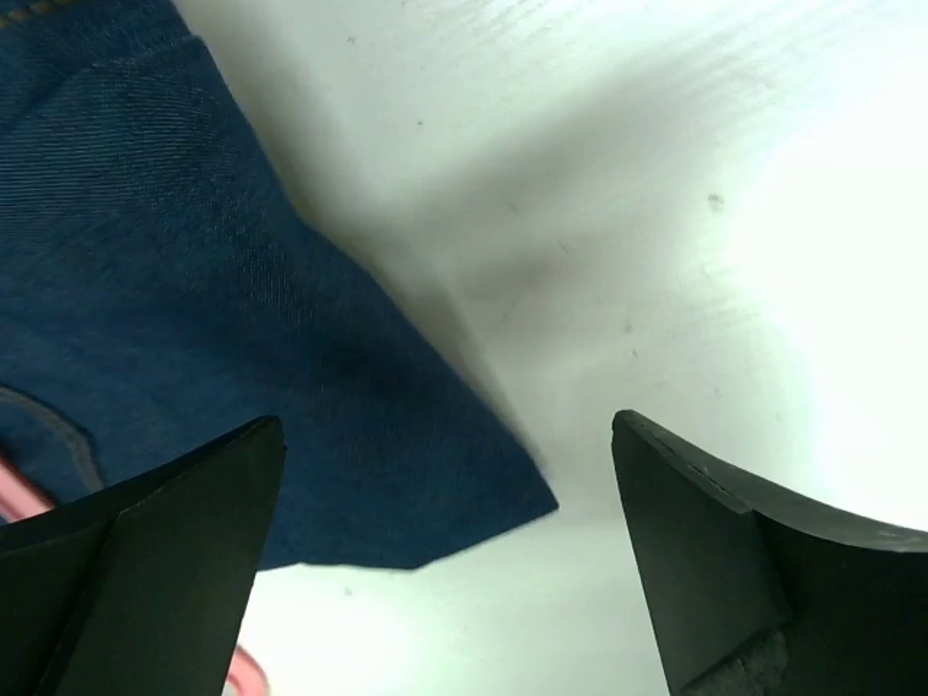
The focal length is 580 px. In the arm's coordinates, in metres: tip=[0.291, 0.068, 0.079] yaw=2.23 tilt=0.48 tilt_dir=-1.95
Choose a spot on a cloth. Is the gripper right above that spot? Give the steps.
Cloth: pixel (176, 311)
Where the gripper would land: (492, 339)
Offset right in the image ≈ -0.079 m
Offset up in the image ≈ 0.023 m
Image right, in the arm's axes = (cos(yaw), sin(yaw)) = (cos(2.23), sin(2.23)) = (-0.612, 0.790)
Image up, in the arm's axes = (-sin(yaw), cos(yaw)) = (-0.790, -0.612)
Move = offset right × image right + offset up × image up = -0.079 × (-0.612, 0.790) + 0.023 × (-0.790, -0.612) = (0.030, -0.076) m
Target = tip + move = (0.291, 0.068) + (0.030, -0.076) = (0.321, -0.008) m
Distance to move = √(0.030² + (-0.076)²) = 0.082 m
Lined up (within 0.02 m)? 0.082 ≥ 0.02, so no
